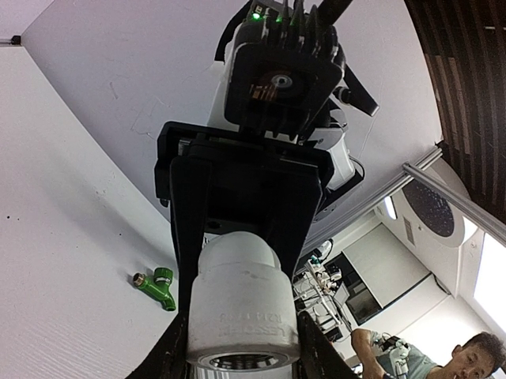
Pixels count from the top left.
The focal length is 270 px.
1. What lateral correction lines the TCP up with the green tap? Measure in cm. No need to be exact. Return JSON. Use signs: + is right.
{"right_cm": -17}
2. Quick check: fingertips to the green tap, along the approach axis, how far? Measure in cm. No need to be exact. Return JSON.
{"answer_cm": 27}
3. How much space is there between your fingertips and the white fitting at <243, 316>? Measure in cm. No need to be exact. Return JSON.
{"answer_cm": 3}
